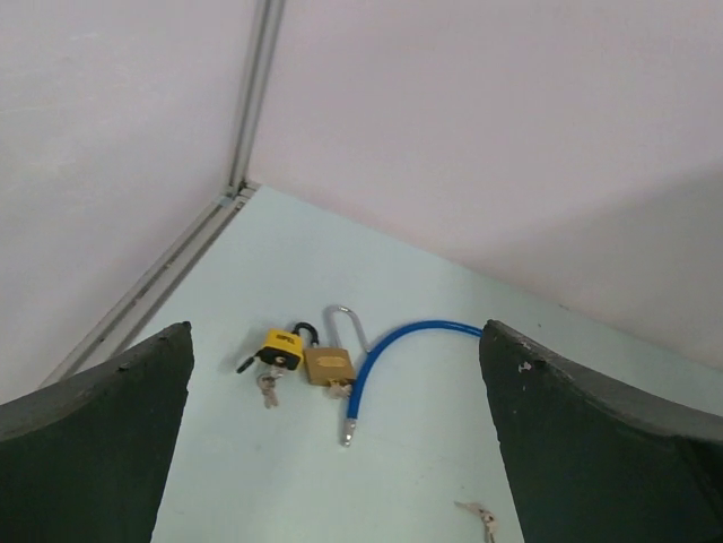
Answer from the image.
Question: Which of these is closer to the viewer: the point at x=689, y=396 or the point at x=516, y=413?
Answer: point at x=516, y=413

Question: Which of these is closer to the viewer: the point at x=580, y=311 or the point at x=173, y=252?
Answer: point at x=173, y=252

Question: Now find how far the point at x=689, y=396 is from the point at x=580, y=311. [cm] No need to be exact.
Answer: 21

